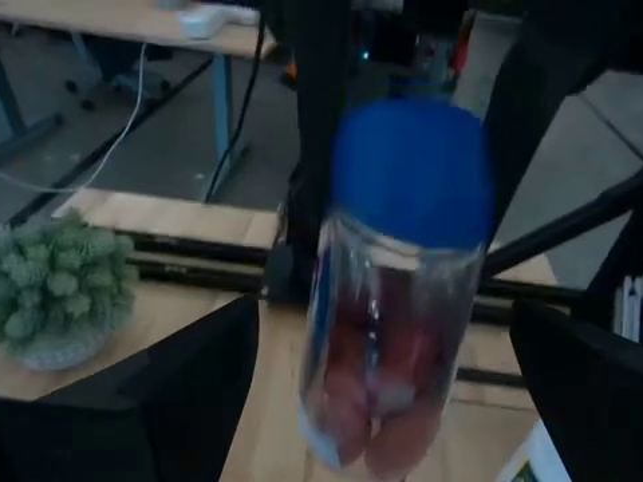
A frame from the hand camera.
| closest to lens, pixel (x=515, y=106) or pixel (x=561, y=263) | pixel (x=515, y=106) |
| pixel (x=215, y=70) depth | 85.6 inches |
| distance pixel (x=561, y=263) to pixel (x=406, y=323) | 88.8 inches |
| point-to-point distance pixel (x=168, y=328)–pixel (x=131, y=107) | 120.1 inches |
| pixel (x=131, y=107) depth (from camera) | 124.0 inches |
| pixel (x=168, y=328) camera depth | 20.4 inches |
